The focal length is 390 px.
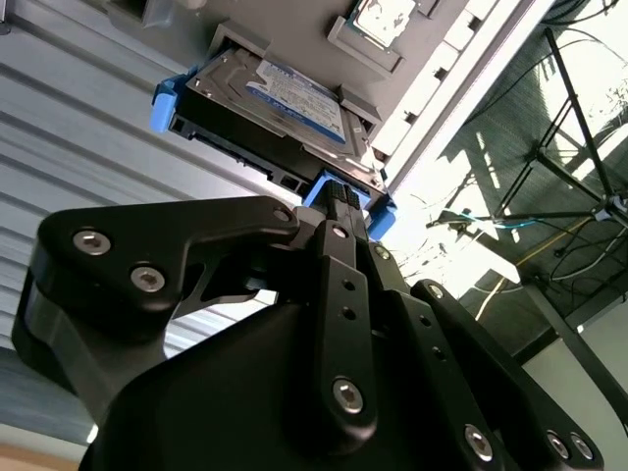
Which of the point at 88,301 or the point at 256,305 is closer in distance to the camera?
the point at 88,301

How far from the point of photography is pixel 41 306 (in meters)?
0.073

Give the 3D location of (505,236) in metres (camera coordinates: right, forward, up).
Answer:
(0.676, 1.353, -0.011)

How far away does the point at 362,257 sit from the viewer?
0.413 ft

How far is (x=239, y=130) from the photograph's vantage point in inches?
6.58

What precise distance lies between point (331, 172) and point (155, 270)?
0.382 feet

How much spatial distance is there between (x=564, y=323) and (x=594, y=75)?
73.5 cm

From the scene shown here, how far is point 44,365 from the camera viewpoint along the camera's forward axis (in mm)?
81

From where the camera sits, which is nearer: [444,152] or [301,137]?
[301,137]

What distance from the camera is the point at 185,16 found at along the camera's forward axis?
27.5 cm

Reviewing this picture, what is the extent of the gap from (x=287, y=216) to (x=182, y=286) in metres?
0.049

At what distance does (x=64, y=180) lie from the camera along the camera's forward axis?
1.143ft

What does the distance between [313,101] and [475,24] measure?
5.86 inches

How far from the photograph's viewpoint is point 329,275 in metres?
0.094

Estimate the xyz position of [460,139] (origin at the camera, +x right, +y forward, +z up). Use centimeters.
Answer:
(45.3, 118.4, 28.8)

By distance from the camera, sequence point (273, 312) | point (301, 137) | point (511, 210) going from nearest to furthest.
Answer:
point (273, 312) → point (301, 137) → point (511, 210)

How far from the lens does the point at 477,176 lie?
124.9 centimetres

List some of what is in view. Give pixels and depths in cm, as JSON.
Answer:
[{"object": "flat silver metal disk", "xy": [286, 98], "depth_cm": 21.3}]
